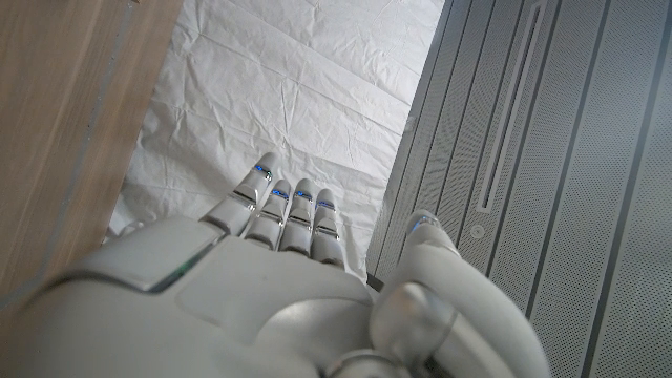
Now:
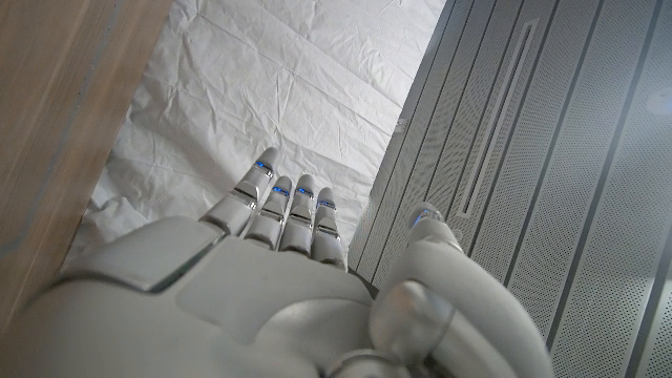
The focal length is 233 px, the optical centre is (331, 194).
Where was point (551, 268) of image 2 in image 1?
[587, 259]
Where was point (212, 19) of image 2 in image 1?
[214, 38]
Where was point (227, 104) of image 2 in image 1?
[234, 120]
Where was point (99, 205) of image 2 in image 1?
[116, 232]
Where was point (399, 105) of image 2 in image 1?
[407, 103]
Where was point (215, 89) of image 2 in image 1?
[222, 107]
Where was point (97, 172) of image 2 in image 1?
[112, 200]
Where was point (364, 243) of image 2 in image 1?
[381, 246]
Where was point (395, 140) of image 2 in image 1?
[405, 139]
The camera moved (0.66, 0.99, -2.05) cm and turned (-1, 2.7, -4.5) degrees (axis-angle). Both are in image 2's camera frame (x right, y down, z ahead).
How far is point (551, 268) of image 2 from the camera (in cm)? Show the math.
Match in image 1: (587, 259)
Lens distortion: small
Corrected for the turn = (587, 259) rotated by (1, -2.7, 4.5) degrees = (557, 270)
Parallax in x = 557 - 551 = 6 px, too small to triangulate
Estimated depth ≈ 101.4 cm
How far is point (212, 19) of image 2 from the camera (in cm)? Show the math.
Match in image 1: (214, 38)
Lens distortion: small, but non-square pixels can throw off triangulation
Estimated depth ≈ 64.9 cm
